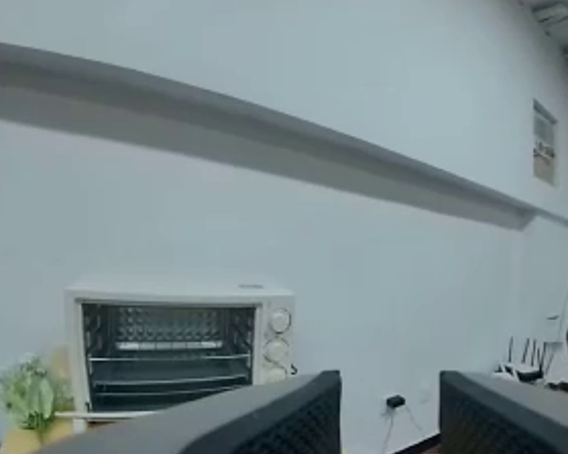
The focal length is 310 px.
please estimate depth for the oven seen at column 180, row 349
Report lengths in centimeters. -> 82.2 centimeters.
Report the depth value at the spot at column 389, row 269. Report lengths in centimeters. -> 127.7 centimeters.
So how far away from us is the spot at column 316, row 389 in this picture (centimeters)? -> 10.3 centimeters.
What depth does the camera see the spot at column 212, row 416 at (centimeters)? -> 8.5 centimeters.
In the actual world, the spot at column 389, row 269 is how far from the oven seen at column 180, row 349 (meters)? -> 0.873 meters.
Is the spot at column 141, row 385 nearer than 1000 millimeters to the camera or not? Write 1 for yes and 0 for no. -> 1
